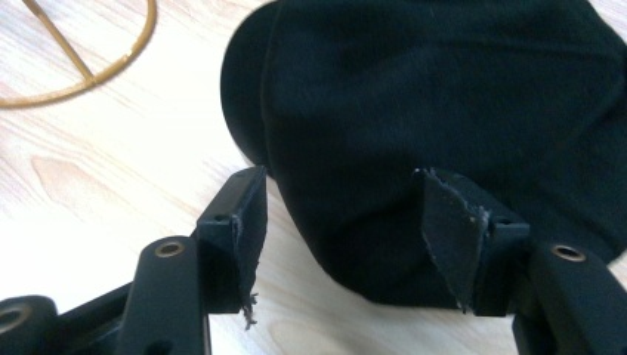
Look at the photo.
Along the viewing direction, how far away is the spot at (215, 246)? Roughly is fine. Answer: around 3 inches
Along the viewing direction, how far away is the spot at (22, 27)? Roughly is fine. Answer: around 9 inches
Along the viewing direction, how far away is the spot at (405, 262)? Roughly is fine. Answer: around 6 inches
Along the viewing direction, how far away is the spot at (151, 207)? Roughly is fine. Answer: around 7 inches
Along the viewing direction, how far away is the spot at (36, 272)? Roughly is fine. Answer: around 7 inches
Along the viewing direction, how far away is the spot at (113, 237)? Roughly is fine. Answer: around 7 inches
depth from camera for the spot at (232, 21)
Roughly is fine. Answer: around 10 inches
